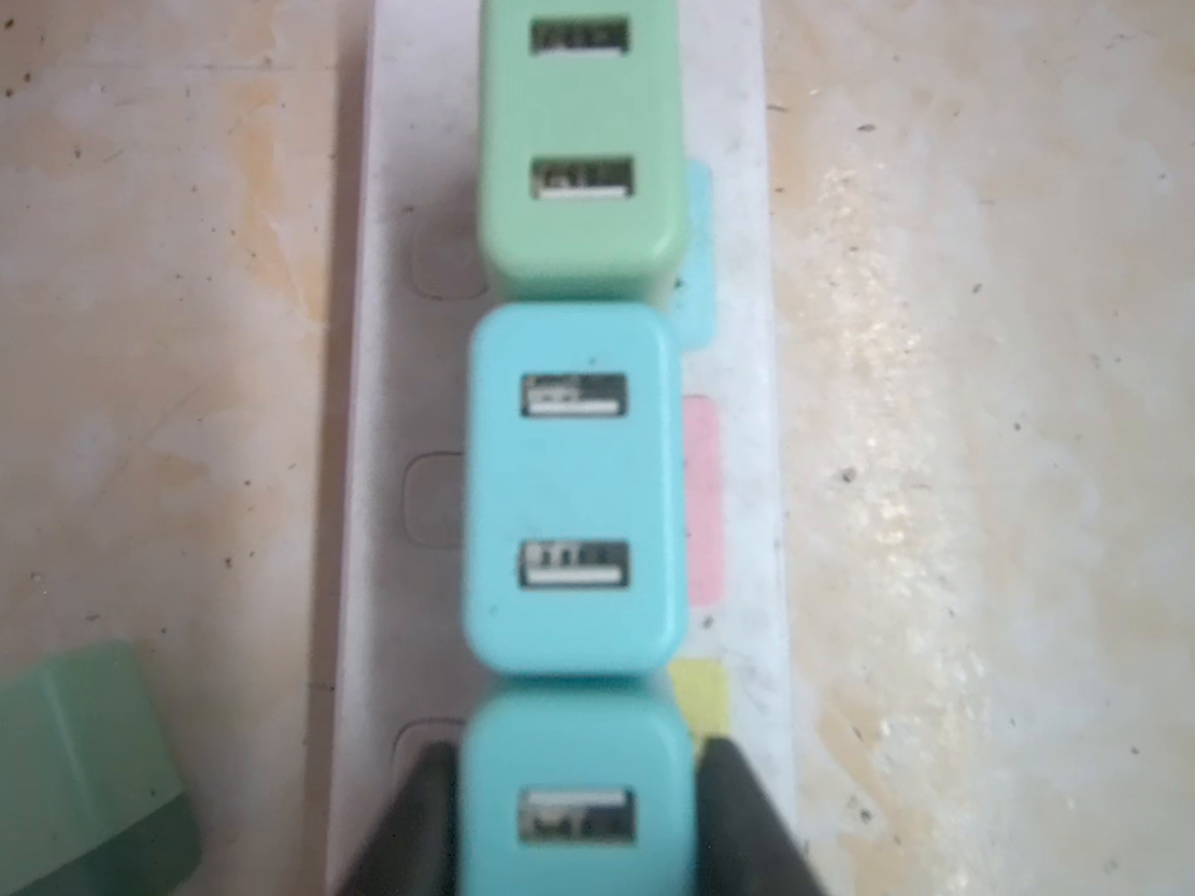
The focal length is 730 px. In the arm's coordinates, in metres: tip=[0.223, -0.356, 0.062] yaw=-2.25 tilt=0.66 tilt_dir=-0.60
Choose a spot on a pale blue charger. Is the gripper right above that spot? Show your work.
Pale blue charger: at (573, 492)
Going straight down, the gripper lands at: (572, 789)
Gap right in the image: about 0.001 m
Gap up in the image: about 0.035 m
Image right, in the arm's axes = (cos(yaw), sin(yaw)) = (cos(-2.25), sin(-2.25)) = (-0.628, -0.778)
Image up, in the arm's axes = (-sin(yaw), cos(yaw)) = (0.778, -0.628)
Move = gap right * image right + gap up * image up = 0.001 * (-0.628, -0.778) + 0.035 * (0.778, -0.628) = (0.027, -0.023) m
New position = tip + move = (0.223, -0.356) + (0.027, -0.023) = (0.250, -0.379) m
Distance to move = sqrt(0.027^2 + (-0.023)^2) = 0.035 m
Lined up (within 0.02 m)? 0.035 >= 0.02, so no
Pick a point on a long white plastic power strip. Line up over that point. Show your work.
Long white plastic power strip: at (396, 357)
Going straight down, the gripper lands at: (572, 789)
Gap right in the image: about -0.033 m
Gap up in the image: about 0.060 m
Image right, in the arm's axes = (cos(yaw), sin(yaw)) = (cos(-2.25), sin(-2.25)) = (-0.628, -0.778)
Image up, in the arm's axes = (-sin(yaw), cos(yaw)) = (0.778, -0.628)
Move = gap right * image right + gap up * image up = -0.033 * (-0.628, -0.778) + 0.060 * (0.778, -0.628) = (0.067, -0.012) m
New position = tip + move = (0.223, -0.356) + (0.067, -0.012) = (0.290, -0.368) m
Distance to move = sqrt(0.067^2 + (-0.012)^2) = 0.068 m
Lined up to begin with (within 0.02 m)? 0.068 >= 0.02, so no
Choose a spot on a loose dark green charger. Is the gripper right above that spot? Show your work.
Loose dark green charger: at (22, 806)
Going straight down, the gripper lands at: (572, 789)
Gap right in the image: about -0.095 m
Gap up in the image: about -0.011 m
Image right, in the arm's axes = (cos(yaw), sin(yaw)) = (cos(-2.25), sin(-2.25)) = (-0.628, -0.778)
Image up, in the arm's axes = (-sin(yaw), cos(yaw)) = (0.778, -0.628)
Move = gap right * image right + gap up * image up = -0.095 * (-0.628, -0.778) + (-0.011) * (0.778, -0.628) = (0.051, 0.081) m
New position = tip + move = (0.223, -0.356) + (0.051, 0.081) = (0.274, -0.275) m
Distance to move = sqrt(0.051^2 + 0.081^2) = 0.096 m
Lined up (within 0.02 m)? 0.096 >= 0.02, so no
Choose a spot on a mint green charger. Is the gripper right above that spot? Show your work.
Mint green charger: at (579, 123)
Going straight down, the gripper lands at: (572, 789)
Gap right in the image: about 0.003 m
Gap up in the image: about 0.078 m
Image right, in the arm's axes = (cos(yaw), sin(yaw)) = (cos(-2.25), sin(-2.25)) = (-0.628, -0.778)
Image up, in the arm's axes = (-sin(yaw), cos(yaw)) = (0.778, -0.628)
Move = gap right * image right + gap up * image up = 0.003 * (-0.628, -0.778) + 0.078 * (0.778, -0.628) = (0.059, -0.051) m
New position = tip + move = (0.223, -0.356) + (0.059, -0.051) = (0.282, -0.407) m
Distance to move = sqrt(0.059^2 + (-0.051)^2) = 0.078 m
Lined up (within 0.02 m)? 0.078 >= 0.02, so no
